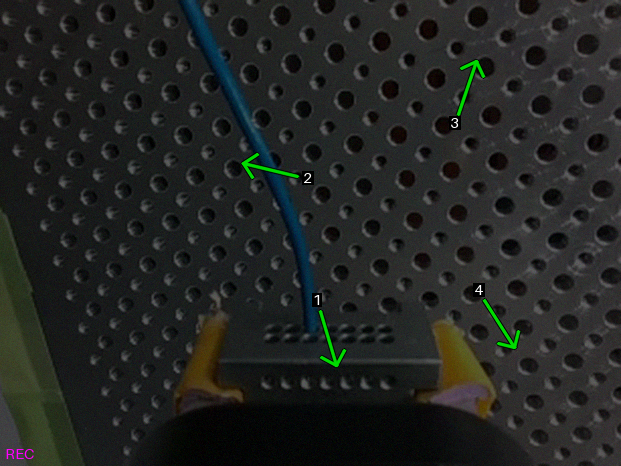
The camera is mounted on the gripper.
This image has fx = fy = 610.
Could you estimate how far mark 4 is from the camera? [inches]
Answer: 11.4
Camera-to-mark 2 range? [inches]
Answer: 11.5
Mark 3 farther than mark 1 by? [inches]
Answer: 6.0
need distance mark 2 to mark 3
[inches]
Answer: 4.5
